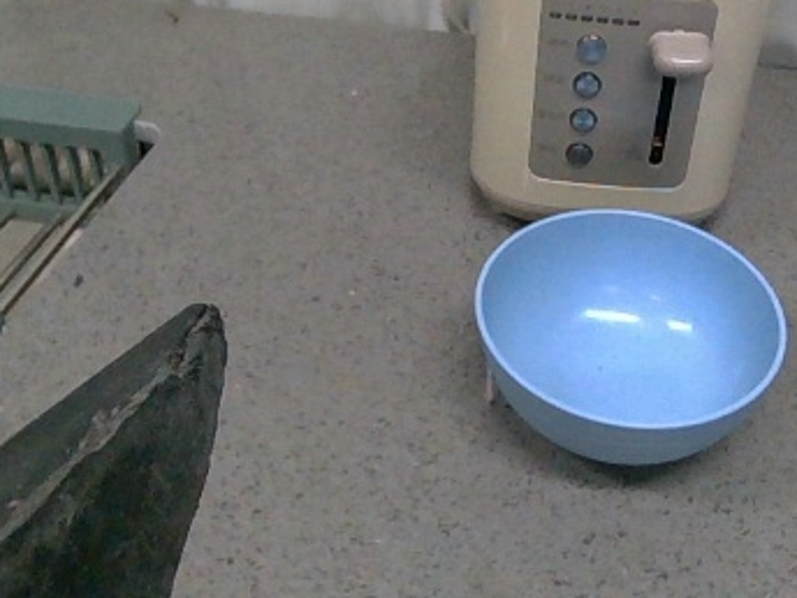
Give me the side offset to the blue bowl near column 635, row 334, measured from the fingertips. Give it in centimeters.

5 cm right.

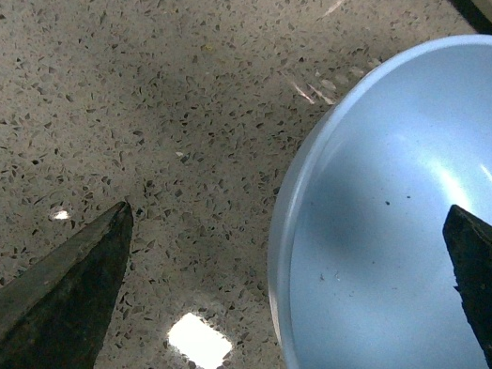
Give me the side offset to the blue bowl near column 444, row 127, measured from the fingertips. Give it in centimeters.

7 cm right.

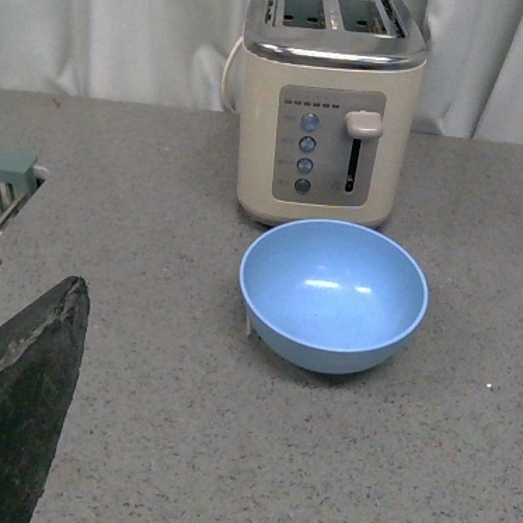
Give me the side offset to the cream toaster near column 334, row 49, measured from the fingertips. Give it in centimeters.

5 cm right.

